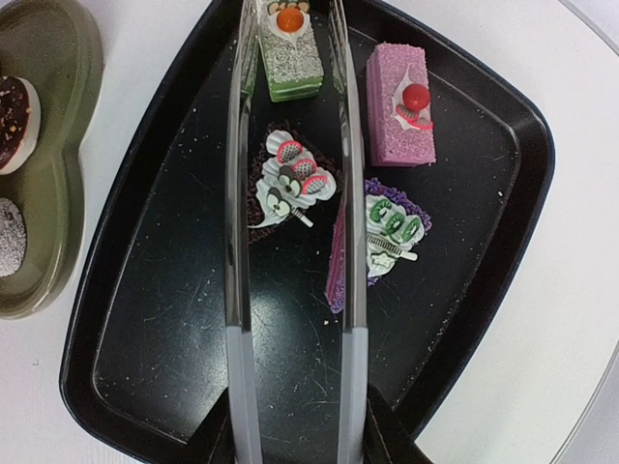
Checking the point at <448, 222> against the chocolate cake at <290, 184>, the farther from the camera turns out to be the point at <448, 222>.
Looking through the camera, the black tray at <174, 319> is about 19.6 centimeters away.
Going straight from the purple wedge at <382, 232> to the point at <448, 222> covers 6.9 centimeters.
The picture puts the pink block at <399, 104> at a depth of 15.5 centimeters.
